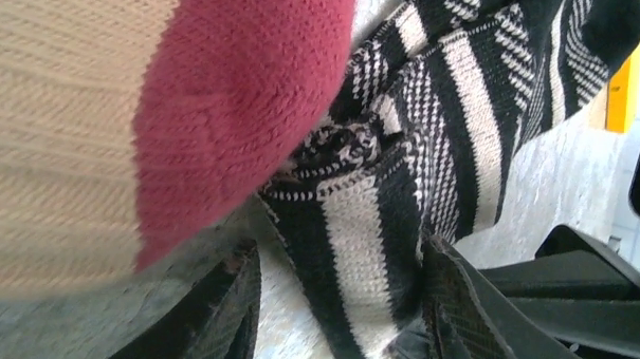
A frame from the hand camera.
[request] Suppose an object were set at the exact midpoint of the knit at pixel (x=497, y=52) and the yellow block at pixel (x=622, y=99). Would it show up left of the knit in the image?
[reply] No
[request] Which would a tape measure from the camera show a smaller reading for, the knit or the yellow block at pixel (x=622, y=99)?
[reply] The knit
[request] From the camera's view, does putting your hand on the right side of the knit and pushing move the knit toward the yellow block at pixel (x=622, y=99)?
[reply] No
